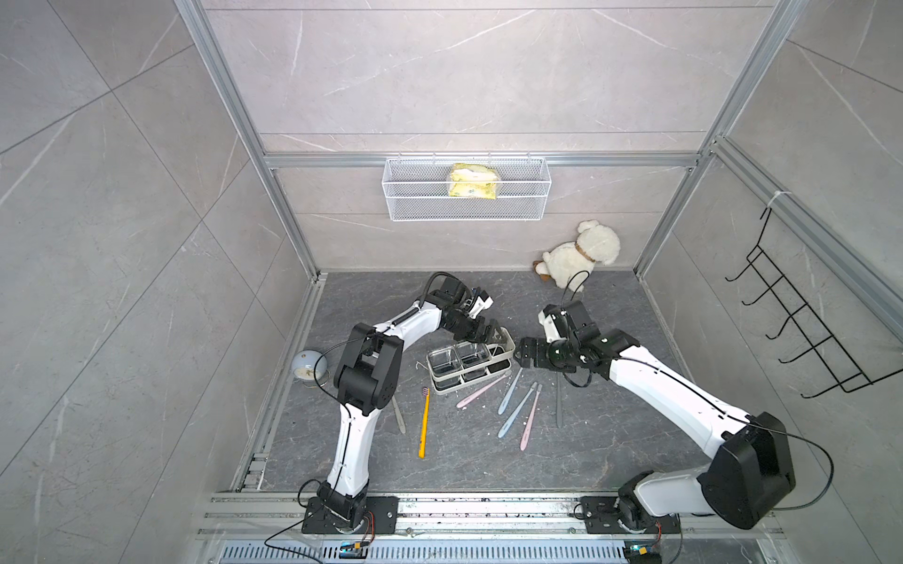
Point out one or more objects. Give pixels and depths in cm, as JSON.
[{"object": "pink toothbrush", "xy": [527, 426], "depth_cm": 87.6}, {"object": "yellow packet in basket", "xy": [471, 180], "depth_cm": 89.1}, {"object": "yellow toothbrush pink bristles", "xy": [422, 453], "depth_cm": 83.2}, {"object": "aluminium base rail", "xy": [239, 528], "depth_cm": 74.2}, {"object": "grey-green toothbrush", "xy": [399, 414], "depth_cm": 89.4}]
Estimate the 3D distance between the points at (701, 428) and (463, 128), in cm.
80.9
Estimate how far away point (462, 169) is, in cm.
88.9
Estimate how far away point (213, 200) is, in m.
0.78
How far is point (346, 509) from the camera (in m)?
0.64
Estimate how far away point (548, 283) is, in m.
1.18
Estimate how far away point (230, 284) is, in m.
0.84
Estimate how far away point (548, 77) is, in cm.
79.7
